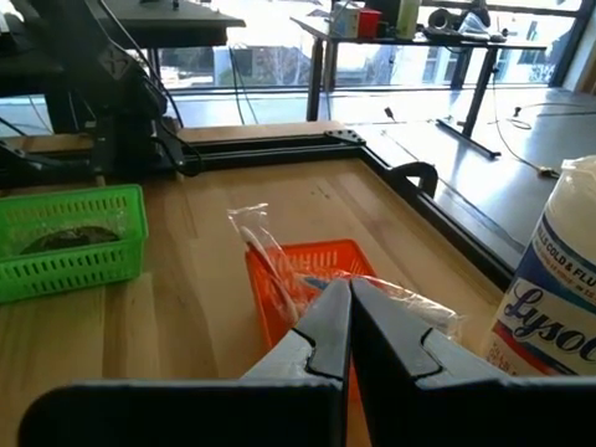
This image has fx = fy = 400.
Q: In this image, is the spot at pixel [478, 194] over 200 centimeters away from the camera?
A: Yes.
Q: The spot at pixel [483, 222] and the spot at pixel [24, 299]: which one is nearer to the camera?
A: The spot at pixel [24, 299].
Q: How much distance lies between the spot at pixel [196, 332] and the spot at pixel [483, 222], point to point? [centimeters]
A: 215.1 centimeters.
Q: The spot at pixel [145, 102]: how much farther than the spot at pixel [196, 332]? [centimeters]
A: 17.7 centimeters.
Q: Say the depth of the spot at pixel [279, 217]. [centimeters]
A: 54.1 centimeters.
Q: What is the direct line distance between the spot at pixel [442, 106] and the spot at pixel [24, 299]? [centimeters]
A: 406.6 centimeters.
